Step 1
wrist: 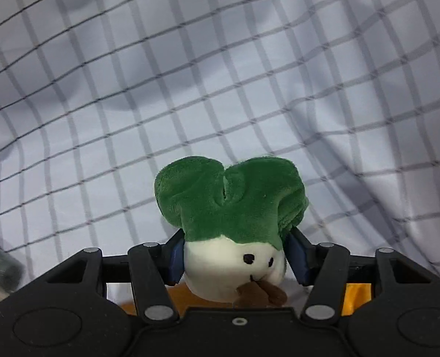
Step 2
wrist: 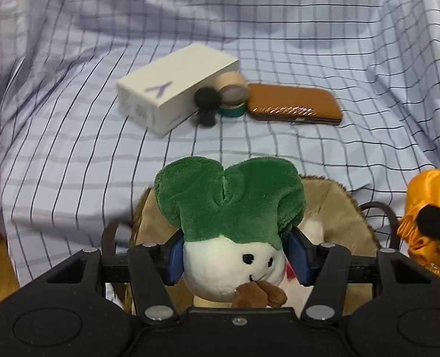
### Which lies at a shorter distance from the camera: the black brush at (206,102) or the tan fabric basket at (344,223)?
The tan fabric basket

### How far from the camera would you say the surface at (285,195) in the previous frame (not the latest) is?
About 122 mm

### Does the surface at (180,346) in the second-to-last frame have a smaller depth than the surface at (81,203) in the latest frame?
Yes

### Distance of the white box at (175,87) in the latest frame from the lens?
About 342 mm

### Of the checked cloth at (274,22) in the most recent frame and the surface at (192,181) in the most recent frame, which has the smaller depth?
The surface at (192,181) in the most recent frame

